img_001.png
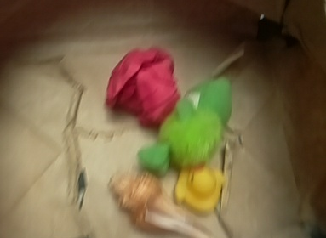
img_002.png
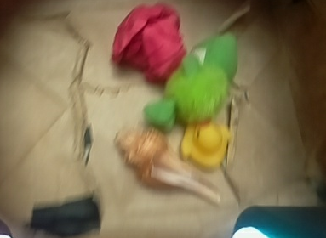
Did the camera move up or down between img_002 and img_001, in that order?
Up
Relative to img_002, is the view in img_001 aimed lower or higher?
Higher
